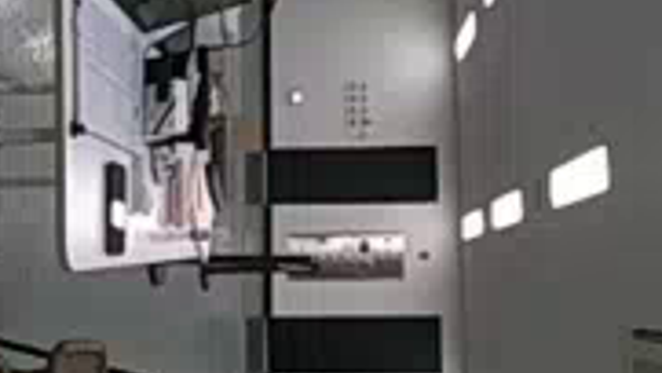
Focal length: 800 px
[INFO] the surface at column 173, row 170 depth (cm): 168
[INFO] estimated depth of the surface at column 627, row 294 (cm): 451
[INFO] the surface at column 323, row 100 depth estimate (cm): 859
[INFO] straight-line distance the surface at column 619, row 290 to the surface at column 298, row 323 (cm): 469
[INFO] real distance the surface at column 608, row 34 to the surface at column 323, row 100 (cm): 416
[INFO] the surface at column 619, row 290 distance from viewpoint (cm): 464
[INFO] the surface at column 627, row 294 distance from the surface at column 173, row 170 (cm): 352
